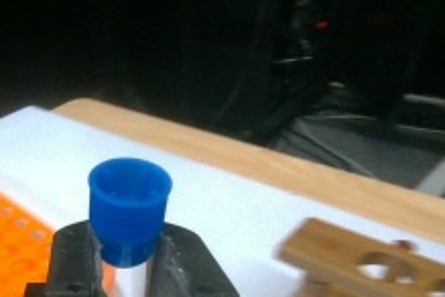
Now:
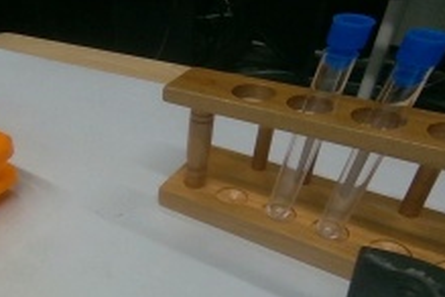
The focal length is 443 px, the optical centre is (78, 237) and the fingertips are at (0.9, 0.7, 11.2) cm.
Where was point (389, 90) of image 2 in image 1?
out of view
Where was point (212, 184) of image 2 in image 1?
out of view
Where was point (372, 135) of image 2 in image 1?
out of view
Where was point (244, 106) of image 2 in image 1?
[377, 290]
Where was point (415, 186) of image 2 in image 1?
out of view
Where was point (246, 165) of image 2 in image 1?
out of view
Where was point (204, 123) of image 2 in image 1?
[320, 283]
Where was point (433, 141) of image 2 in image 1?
out of view
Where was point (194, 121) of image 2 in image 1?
[309, 280]
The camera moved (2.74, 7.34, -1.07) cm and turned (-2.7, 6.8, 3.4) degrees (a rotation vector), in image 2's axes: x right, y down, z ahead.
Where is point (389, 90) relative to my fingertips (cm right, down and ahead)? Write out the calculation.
Match in image 1: out of view, so can't triangulate
Estimated depth ≈ 19.5 cm
Right of the camera ≈ 13.9 cm
Down from the camera ≈ -6.5 cm
Offset = (right, down, depth) - fingertips = (13.9, -6.5, 19.5) - (0.9, 0.7, 11.2) = (13.0, -7.2, 8.3) cm
Is that point where the fingertips would close? no
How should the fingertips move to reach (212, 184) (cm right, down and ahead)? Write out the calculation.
Match in image 1: out of view, so can't triangulate
Estimated depth ≈ 29.5 cm
Right of the camera = (x - centre x) × depth / focal length = (212 - 78) × 29.5 / 443 = 8.9 cm
Down from the camera = (y - centre y) × depth / focal length = (184 - 237) × 29.5 / 443 = -3.5 cm
Offset = (right, down, depth) - fingertips = (8.9, -3.5, 29.5) - (0.9, 0.7, 11.2) = (8.0, -4.2, 18.3) cm
Is that point where the fingertips would close? no
